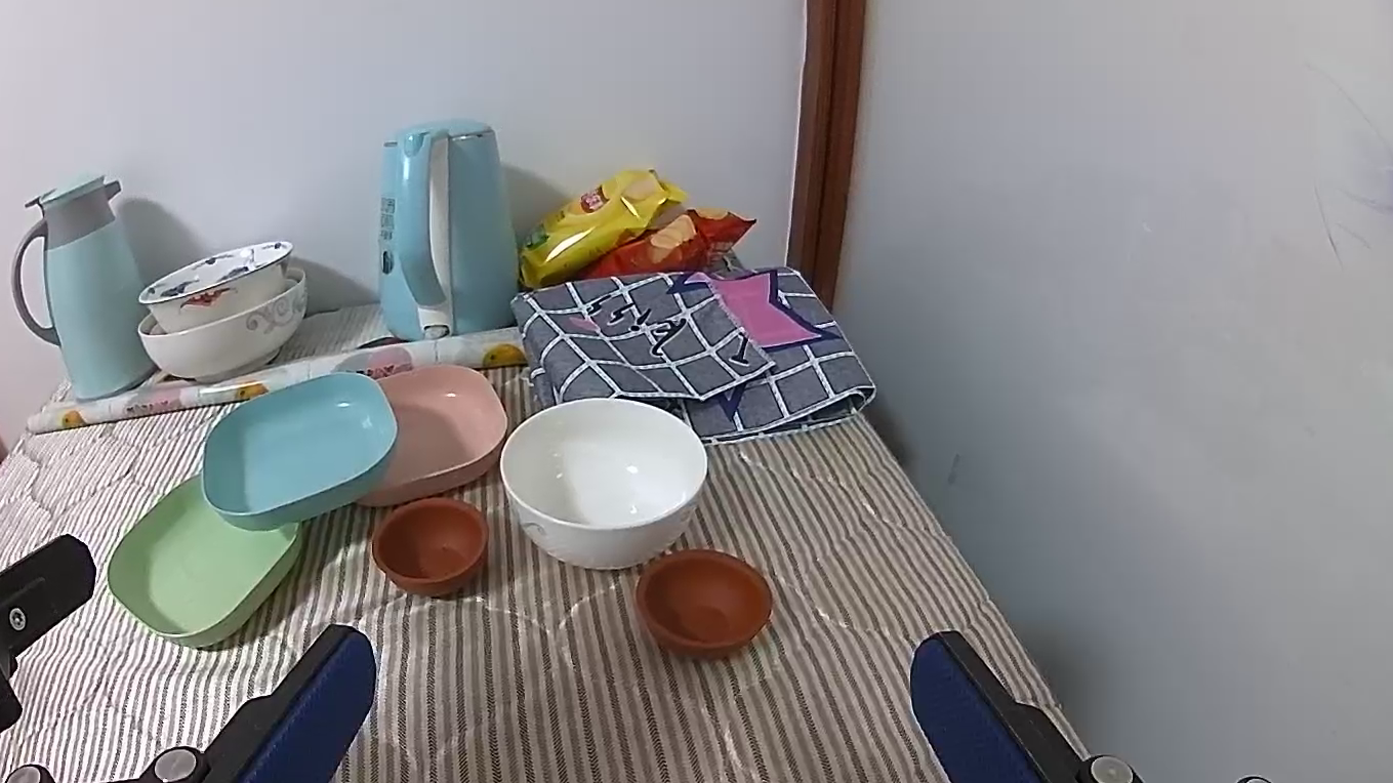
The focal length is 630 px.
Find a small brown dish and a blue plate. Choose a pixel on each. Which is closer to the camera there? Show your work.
Small brown dish: pixel (702, 602), depth ≈ 35.0 cm
Blue plate: pixel (303, 449), depth ≈ 40.6 cm
Compare the depths: 35.0 < 40.6
Closer to the camera: small brown dish
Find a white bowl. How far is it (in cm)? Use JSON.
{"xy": [606, 481], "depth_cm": 41.4}
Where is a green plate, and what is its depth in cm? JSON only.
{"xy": [190, 574], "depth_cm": 34.6}
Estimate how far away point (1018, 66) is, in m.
0.37
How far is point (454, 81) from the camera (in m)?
0.57
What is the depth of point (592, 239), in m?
0.60
